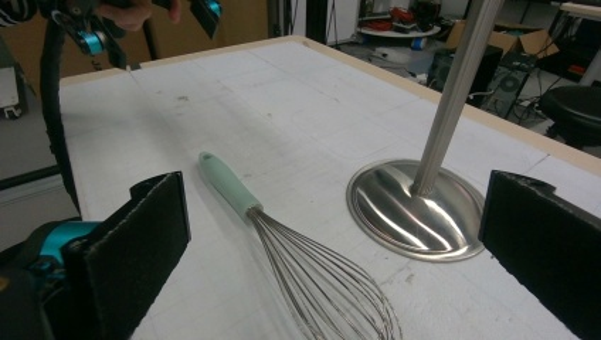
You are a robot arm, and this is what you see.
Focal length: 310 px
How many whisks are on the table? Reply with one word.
One

How much more distant from the viewpoint is the spot at pixel (243, 152) than the whisk at (284, 234), in cm?
roughly 10.8 cm

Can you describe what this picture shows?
A whisk with a pale green handle lies on a white table beside a shiny metal stand with a round base, seen between two black gripper fingers in a cluttered workspace.

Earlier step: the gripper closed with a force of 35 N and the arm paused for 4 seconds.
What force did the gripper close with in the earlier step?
The gripper closed with a force of 35 N.

How far from the camera would you say the spot at pixel (108, 201) is, in cm?
roughly 31.9 cm

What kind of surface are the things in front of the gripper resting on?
They are resting on a white tabletop with a light wood-coloured edge.

Tell which is farther away: the spot at pixel (372, 125) or the spot at pixel (99, 19).
the spot at pixel (372, 125)

Tell me the distance between the camera and the spot at pixel (350, 316). (Unit: cm)
roughly 22.6 cm

